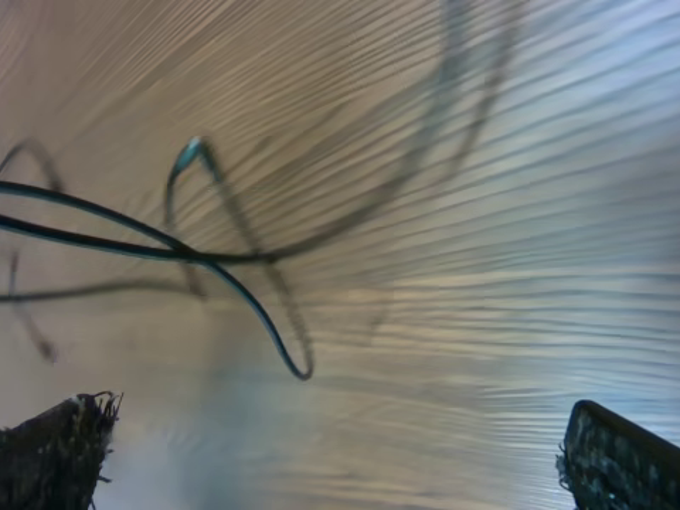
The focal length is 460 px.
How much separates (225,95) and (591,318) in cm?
29.2

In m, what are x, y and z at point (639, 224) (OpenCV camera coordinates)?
(0.139, -0.014, 0.210)

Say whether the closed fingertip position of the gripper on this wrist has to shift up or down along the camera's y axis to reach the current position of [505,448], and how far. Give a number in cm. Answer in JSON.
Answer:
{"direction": "down", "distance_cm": 8.8}

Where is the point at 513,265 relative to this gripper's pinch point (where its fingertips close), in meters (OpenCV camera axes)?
(0.095, -0.029, 0.157)

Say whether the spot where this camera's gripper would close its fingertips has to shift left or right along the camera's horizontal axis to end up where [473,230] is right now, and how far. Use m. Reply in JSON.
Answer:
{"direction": "right", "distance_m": 0.076}

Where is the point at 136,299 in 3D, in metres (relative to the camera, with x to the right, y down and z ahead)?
(-0.237, 0.052, 0.538)

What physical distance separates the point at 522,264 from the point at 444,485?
0.180 m

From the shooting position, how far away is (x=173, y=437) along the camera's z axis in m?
0.584

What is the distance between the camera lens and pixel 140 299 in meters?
0.531

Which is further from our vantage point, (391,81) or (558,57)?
(391,81)

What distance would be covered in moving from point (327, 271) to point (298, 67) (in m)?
0.142

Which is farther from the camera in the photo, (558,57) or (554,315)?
(554,315)

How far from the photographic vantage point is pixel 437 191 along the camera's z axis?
26.8 centimetres

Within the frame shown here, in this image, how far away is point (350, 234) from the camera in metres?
0.316

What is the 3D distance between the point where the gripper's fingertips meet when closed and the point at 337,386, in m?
0.281

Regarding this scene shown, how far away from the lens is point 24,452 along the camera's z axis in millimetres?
68

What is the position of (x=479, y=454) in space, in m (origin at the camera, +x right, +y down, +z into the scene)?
(0.092, 0.131, 0.302)

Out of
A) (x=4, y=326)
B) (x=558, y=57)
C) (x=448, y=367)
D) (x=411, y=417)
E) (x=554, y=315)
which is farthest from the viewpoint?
(x=4, y=326)

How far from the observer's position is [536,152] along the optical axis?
0.750 feet

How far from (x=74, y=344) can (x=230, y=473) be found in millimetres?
363

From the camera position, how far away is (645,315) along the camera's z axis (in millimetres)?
219

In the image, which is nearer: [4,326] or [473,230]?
[473,230]

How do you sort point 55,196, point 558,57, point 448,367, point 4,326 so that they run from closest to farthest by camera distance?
point 558,57 < point 448,367 < point 55,196 < point 4,326

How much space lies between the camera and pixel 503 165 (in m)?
0.240

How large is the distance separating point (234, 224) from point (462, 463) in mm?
253

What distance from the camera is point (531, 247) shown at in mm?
243

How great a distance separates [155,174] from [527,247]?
35.0 cm
